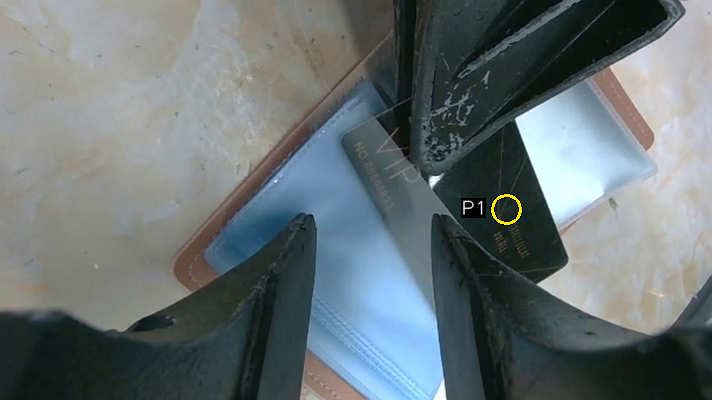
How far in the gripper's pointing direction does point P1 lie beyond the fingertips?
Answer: 17 millimeters
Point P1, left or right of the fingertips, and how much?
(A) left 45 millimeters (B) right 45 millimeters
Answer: B
